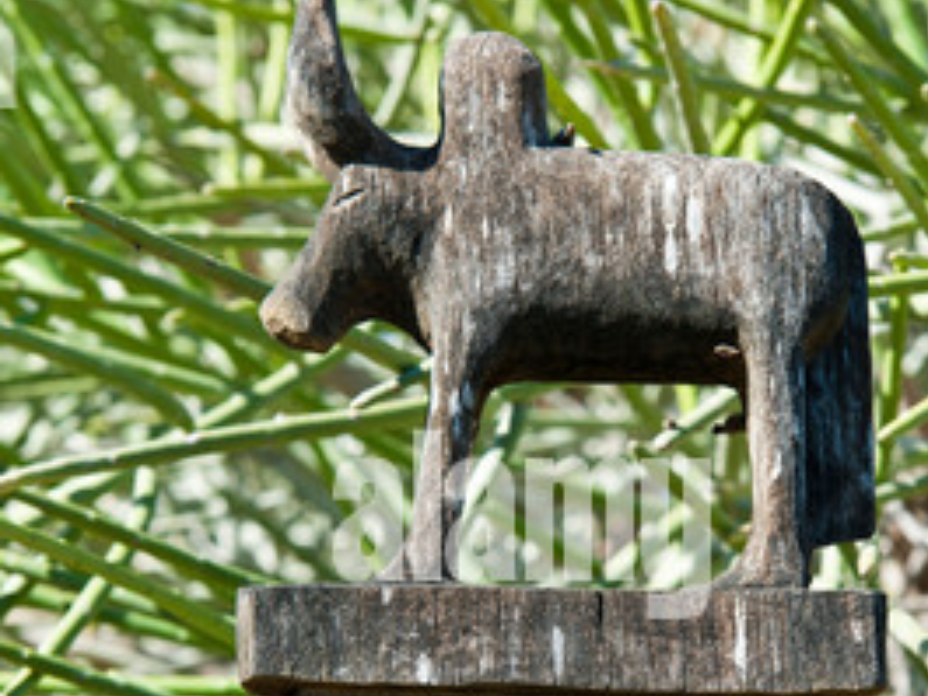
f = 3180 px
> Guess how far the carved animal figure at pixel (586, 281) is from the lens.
1240 mm
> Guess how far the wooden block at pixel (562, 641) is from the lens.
1210 mm
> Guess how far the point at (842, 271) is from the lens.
1265 mm
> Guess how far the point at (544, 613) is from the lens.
1208 mm
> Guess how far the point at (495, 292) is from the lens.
1238 mm
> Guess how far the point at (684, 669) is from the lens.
1215 mm
